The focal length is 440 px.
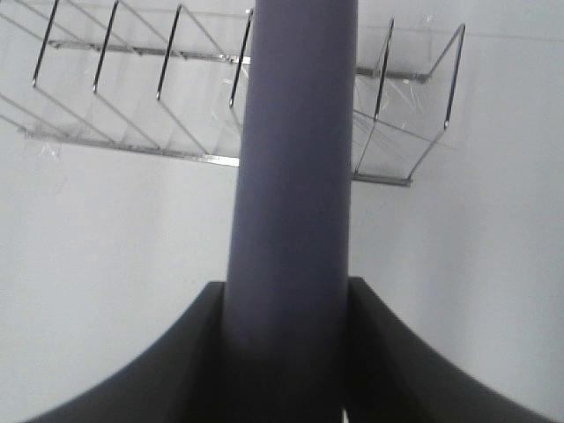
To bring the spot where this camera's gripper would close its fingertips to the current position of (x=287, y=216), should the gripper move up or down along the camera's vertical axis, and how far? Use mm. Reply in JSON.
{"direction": "up", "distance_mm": 26}

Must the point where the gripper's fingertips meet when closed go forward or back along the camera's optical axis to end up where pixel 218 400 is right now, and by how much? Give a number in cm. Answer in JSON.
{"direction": "back", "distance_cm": 4.1}

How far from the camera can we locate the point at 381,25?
0.336m

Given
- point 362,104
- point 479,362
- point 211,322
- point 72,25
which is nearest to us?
point 211,322

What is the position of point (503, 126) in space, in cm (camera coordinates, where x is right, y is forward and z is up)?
(15.7, 31.5, 5.0)

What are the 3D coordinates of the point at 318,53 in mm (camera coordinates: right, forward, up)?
(10, 116, 38)

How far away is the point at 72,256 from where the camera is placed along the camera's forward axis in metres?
0.336

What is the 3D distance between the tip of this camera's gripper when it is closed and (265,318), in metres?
0.017

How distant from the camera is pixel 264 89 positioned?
0.116 m

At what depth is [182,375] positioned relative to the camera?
0.073 meters

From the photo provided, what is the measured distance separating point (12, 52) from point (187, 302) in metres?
0.253

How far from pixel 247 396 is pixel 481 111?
0.286 m

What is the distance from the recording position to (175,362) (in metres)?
0.077

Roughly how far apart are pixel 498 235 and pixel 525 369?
8.8 centimetres

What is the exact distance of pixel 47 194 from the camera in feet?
1.135

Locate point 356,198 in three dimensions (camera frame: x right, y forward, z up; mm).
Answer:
(54, 320, -2)

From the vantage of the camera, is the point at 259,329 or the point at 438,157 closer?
the point at 259,329

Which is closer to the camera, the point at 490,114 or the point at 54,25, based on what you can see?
the point at 490,114

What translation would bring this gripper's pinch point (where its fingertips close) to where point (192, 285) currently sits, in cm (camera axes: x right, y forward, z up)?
(-6.6, 20.3, -3.4)

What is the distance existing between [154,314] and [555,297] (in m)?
0.276

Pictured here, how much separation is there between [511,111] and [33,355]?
389 mm

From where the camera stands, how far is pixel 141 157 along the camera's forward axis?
13.52 inches

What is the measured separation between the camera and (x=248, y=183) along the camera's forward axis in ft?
0.370

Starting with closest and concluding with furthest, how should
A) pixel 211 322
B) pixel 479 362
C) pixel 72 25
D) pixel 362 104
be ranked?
pixel 211 322 → pixel 479 362 → pixel 362 104 → pixel 72 25

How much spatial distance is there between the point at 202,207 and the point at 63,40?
0.598 ft

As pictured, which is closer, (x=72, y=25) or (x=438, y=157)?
(x=438, y=157)

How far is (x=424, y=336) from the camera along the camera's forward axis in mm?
300
